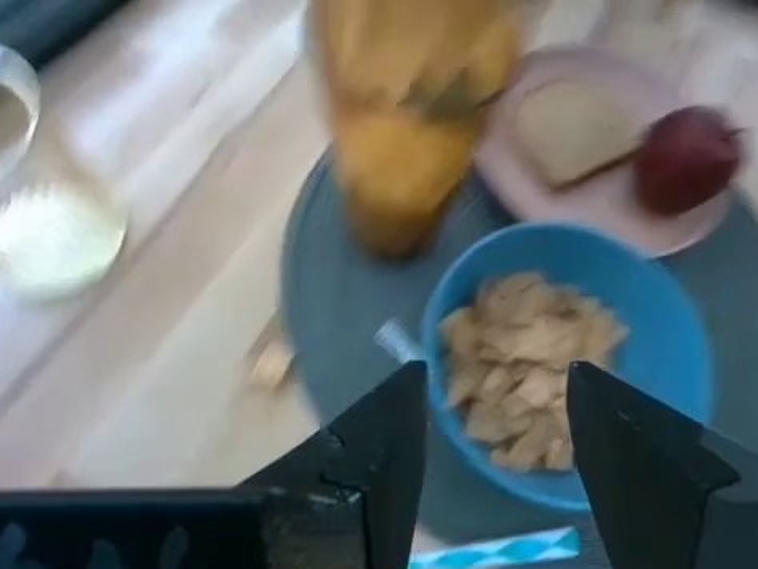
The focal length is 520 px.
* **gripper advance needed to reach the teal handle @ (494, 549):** 12.1 cm
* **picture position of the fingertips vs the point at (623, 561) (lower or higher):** higher
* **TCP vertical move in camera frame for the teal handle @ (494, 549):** down
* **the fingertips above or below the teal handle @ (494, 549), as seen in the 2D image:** above
